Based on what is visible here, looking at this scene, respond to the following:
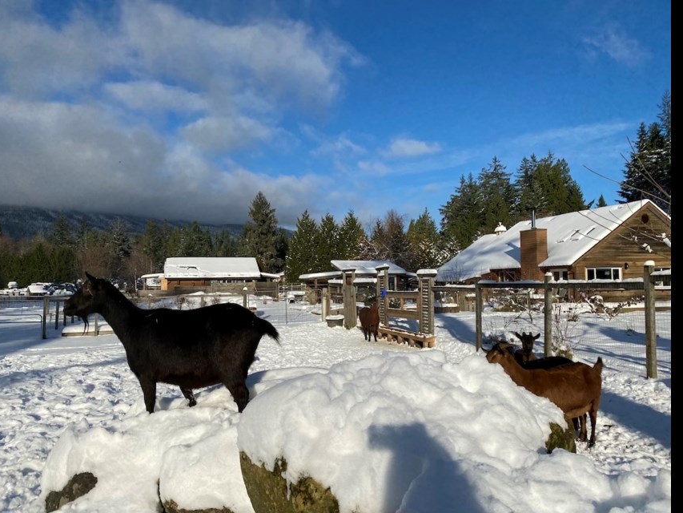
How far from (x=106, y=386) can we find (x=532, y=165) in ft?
239

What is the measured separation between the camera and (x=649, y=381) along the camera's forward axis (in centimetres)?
819

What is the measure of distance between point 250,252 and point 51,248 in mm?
29606

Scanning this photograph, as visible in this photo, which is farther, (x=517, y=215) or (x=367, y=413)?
(x=517, y=215)

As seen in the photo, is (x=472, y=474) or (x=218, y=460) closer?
(x=472, y=474)

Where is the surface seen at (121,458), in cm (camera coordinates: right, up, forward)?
(-209, -192, 449)

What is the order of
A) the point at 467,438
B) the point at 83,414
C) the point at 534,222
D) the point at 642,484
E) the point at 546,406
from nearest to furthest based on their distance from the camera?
the point at 642,484, the point at 467,438, the point at 546,406, the point at 83,414, the point at 534,222

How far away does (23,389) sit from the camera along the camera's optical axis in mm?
8571

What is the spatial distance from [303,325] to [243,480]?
53.9 ft

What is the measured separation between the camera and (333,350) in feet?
46.0

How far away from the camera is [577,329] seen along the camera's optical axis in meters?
14.4

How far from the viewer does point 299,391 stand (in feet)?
12.1

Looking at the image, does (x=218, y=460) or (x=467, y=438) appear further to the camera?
(x=218, y=460)

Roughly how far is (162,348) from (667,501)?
174 inches

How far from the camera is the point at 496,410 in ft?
11.4

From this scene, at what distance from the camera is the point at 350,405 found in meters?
3.43

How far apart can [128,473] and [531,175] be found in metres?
74.0

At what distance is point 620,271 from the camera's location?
29.9 meters

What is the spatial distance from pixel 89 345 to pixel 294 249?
4363 cm

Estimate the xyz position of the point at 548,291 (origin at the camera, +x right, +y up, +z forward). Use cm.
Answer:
(440, -74, 1025)

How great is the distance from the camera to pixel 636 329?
1487 centimetres

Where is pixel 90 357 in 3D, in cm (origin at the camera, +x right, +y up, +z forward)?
(-654, -263, 1227)

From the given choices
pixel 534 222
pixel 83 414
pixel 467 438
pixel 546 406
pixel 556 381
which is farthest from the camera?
pixel 534 222
